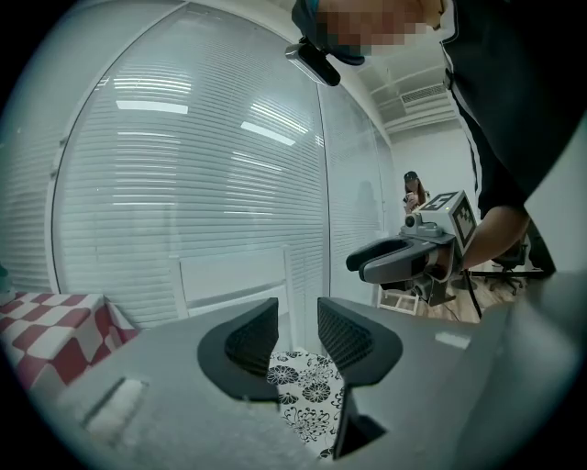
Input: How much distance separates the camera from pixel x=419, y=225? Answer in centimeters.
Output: ~17.0 cm
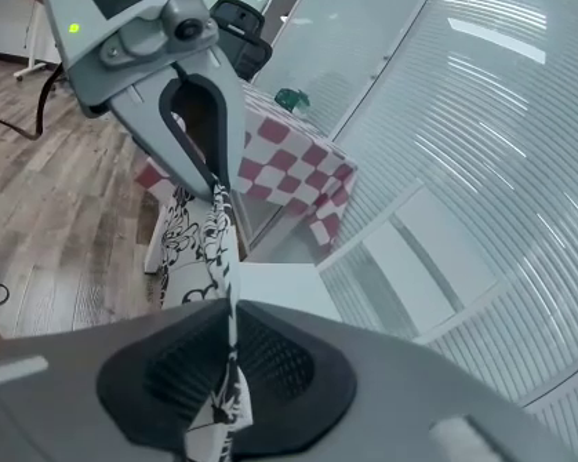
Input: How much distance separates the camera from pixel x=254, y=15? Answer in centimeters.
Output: ~75.2 cm
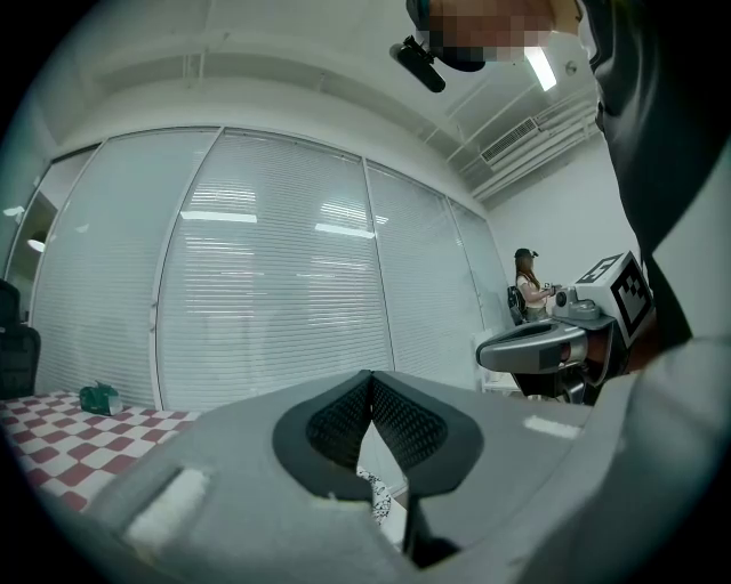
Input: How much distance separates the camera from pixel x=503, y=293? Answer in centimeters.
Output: ~184.4 cm
